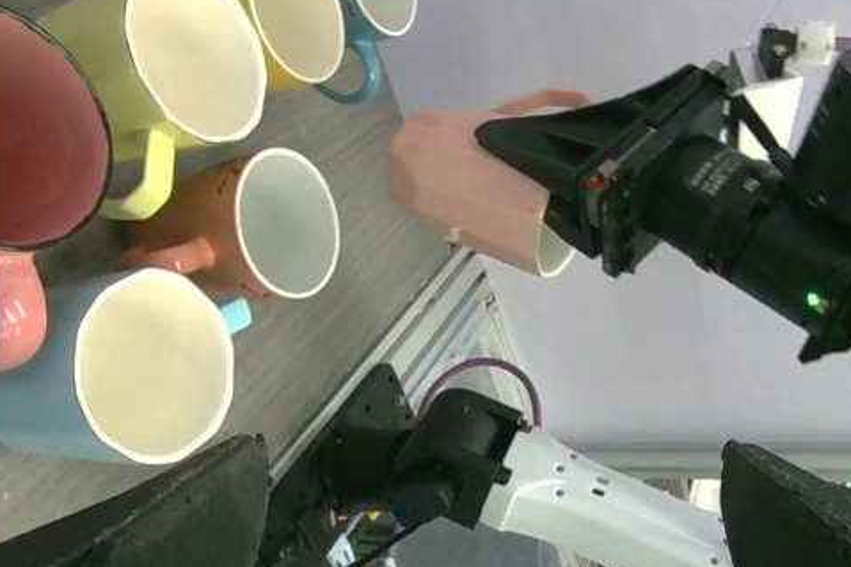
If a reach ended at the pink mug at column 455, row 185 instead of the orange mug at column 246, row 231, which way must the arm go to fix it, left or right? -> left
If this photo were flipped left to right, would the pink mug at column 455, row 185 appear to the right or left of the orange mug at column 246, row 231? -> left
